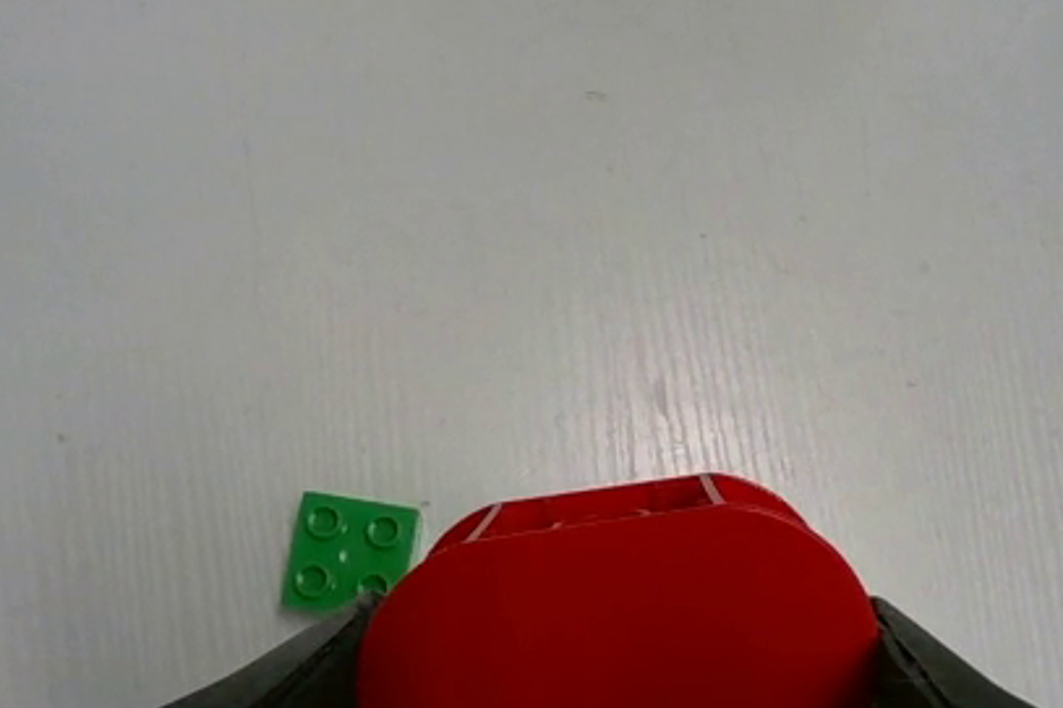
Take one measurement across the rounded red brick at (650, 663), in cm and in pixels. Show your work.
Physical size ≈ 6.4 cm
Edges: (358, 706), (877, 630)
Apparent size = √((877 − 358)² + (706 − 630)²) = 525 px
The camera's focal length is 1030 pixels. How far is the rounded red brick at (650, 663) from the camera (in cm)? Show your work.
Depth = focal length × physical size ÷ apparent size = 1030 × 6.4 ÷ 525 = 12.6 cm
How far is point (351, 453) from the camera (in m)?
0.300
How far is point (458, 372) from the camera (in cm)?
30.9
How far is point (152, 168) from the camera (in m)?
0.304
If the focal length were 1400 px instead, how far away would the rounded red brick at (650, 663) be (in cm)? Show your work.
Depth = focal length × physical size ÷ apparent size = 1400 × 6.4 ÷ 525 = 17.1 cm
